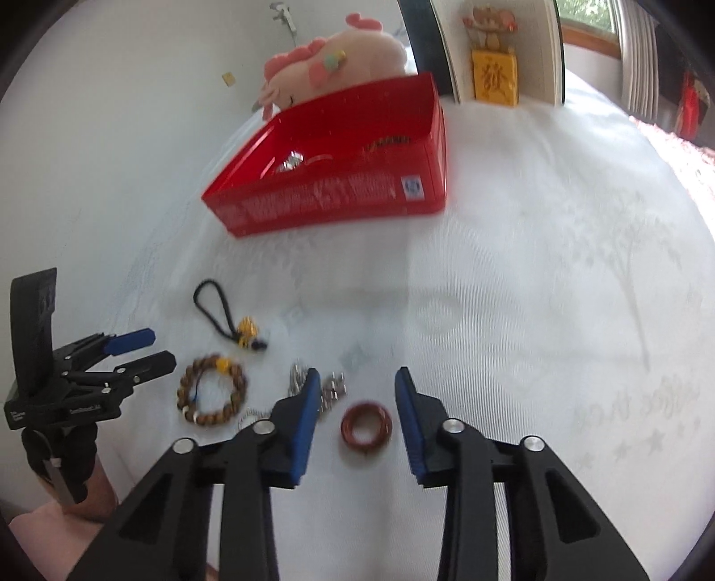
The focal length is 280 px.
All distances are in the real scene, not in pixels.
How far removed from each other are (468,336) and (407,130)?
28.9 centimetres

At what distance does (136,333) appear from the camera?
8.26 inches

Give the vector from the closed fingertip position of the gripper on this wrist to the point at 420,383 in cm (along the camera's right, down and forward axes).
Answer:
(3.6, 0.9, 2.1)

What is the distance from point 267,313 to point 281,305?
0.048 feet

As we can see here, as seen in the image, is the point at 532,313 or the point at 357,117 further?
the point at 357,117

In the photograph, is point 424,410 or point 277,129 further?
point 277,129

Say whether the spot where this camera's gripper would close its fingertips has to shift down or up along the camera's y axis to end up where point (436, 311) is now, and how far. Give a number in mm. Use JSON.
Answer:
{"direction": "up", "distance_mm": 32}

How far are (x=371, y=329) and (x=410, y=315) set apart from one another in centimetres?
2.7

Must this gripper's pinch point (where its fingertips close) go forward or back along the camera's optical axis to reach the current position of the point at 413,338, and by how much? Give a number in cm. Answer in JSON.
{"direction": "forward", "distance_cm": 3.6}

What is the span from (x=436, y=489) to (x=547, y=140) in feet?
1.165

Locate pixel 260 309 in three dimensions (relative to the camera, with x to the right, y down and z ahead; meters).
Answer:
(-0.082, 0.004, 0.226)

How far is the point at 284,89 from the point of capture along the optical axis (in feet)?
1.236

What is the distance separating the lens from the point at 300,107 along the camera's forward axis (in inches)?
13.33

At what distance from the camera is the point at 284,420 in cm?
8.4

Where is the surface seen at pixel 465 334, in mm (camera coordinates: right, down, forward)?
(66, 17, 154)

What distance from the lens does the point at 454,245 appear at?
189 mm

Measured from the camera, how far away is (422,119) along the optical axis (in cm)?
31.0

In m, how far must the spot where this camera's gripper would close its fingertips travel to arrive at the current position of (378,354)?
0.042

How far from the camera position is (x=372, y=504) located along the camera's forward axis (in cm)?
12.1

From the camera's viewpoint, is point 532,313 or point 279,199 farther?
point 279,199

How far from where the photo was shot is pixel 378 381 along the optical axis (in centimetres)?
16.0

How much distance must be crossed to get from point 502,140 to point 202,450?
1.172ft

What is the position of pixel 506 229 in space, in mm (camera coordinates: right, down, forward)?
(114, -57, 180)

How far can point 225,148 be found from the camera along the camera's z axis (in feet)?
1.946

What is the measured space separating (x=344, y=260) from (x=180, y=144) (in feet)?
4.381

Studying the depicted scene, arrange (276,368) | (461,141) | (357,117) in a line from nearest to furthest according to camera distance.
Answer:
(276,368) < (461,141) < (357,117)

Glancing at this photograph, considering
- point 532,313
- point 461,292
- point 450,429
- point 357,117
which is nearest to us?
point 450,429
